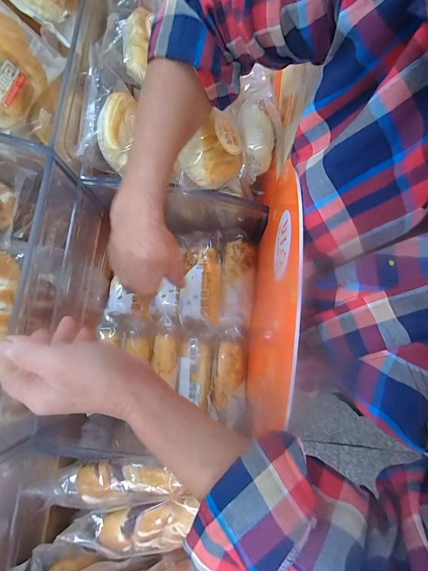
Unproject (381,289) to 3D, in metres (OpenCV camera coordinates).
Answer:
(0.114, 0.002, 0.212)

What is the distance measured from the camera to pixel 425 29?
159mm

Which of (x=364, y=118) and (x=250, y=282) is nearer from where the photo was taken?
(x=364, y=118)

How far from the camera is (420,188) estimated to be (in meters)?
0.18

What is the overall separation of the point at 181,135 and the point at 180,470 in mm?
285

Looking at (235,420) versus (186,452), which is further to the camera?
(235,420)

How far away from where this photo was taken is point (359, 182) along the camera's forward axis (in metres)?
0.21

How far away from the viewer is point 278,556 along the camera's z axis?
174 mm

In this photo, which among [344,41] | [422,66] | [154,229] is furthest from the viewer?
[154,229]

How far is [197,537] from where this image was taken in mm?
191

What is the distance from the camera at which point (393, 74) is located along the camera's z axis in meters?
0.17

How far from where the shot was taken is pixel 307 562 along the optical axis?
174 millimetres

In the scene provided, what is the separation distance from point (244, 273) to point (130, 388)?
25.3 centimetres

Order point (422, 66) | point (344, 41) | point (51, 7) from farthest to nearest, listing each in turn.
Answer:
point (51, 7) > point (344, 41) > point (422, 66)

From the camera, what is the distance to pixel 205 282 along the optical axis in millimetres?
426

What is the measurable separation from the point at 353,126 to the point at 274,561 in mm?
266

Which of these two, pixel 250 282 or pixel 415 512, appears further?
pixel 250 282

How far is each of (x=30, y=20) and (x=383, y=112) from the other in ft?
1.22

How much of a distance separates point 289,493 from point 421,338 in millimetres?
122

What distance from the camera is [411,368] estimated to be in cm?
19.4

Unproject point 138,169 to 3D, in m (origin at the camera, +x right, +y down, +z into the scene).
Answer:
(-0.067, -0.102, 0.255)

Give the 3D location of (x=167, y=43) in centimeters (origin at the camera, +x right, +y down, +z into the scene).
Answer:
(-4.3, -21.2, 25.4)

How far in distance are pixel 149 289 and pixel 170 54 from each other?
21.5 cm
